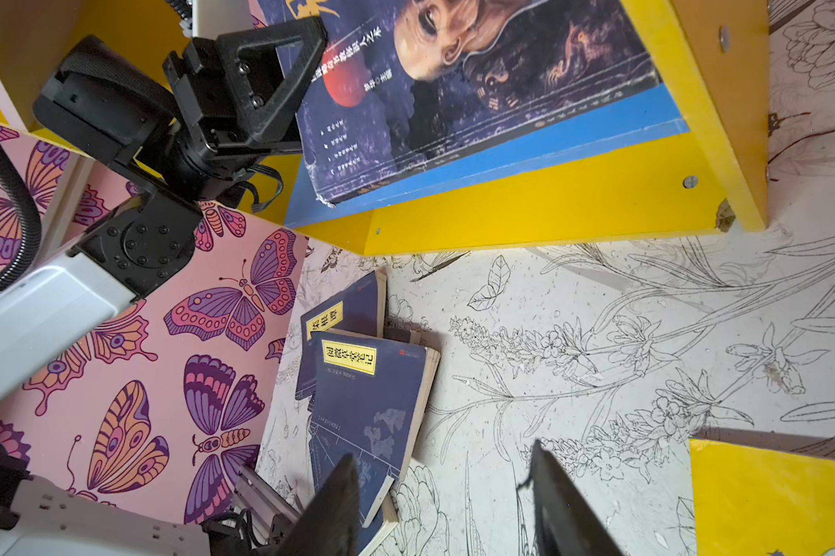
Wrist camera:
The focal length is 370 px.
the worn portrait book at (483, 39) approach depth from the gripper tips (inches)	5.6
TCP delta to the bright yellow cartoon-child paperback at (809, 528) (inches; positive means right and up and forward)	7.5, -4.4, 1.9
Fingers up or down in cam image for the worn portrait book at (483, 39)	up
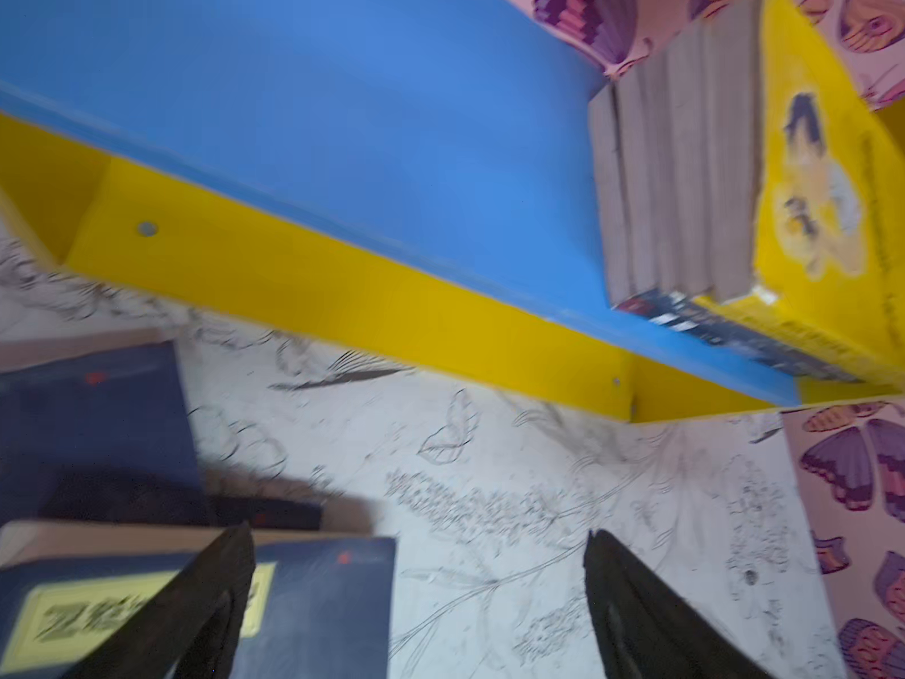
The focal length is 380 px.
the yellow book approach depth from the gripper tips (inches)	4.3
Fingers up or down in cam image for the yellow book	up
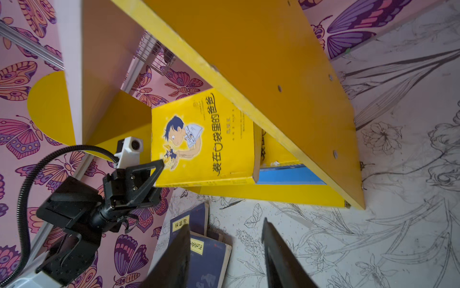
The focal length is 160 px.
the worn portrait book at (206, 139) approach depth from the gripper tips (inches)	6.4
